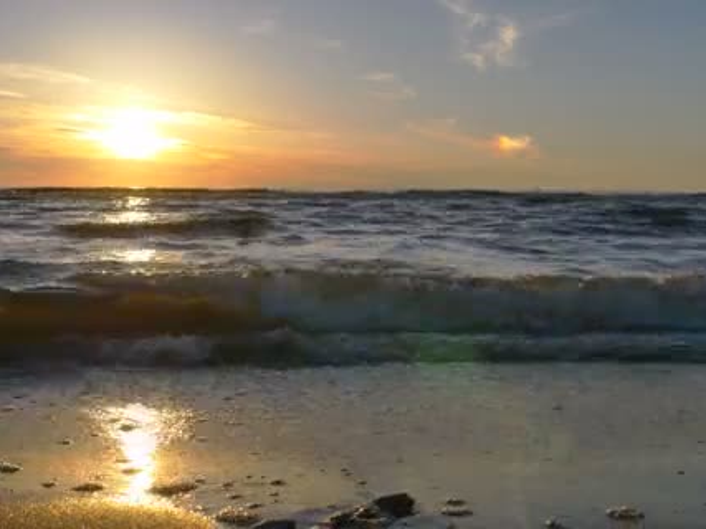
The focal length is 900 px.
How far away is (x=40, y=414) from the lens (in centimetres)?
511

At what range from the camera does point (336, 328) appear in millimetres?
7900

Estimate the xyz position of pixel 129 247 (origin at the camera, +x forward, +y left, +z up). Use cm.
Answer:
(1376, 346, 27)

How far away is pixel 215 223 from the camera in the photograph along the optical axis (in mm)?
17385

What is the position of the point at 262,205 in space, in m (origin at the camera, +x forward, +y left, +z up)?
(23.54, 2.40, 1.55)

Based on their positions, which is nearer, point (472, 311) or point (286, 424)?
point (286, 424)

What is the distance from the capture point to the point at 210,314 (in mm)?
7941

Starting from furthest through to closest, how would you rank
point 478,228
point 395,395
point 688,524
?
point 478,228 > point 395,395 > point 688,524

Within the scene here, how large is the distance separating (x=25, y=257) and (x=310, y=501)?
8383 mm

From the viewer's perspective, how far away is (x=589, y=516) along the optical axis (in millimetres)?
3698

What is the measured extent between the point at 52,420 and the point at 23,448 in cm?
52

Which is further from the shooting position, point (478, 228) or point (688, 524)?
point (478, 228)

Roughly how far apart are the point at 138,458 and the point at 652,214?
19.0 m

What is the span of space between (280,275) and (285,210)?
12.8 meters

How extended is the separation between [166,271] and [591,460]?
19.8 feet

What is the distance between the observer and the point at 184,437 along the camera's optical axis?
4.71m

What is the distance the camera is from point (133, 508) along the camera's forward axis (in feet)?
12.1

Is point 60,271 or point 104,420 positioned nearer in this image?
point 104,420

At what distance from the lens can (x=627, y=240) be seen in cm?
1597

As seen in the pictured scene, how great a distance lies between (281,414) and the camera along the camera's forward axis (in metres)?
5.21

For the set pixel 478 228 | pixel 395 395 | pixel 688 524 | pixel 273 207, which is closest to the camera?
pixel 688 524

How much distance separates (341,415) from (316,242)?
9.34m

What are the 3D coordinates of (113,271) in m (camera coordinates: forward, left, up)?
(9.51, 2.57, -0.08)
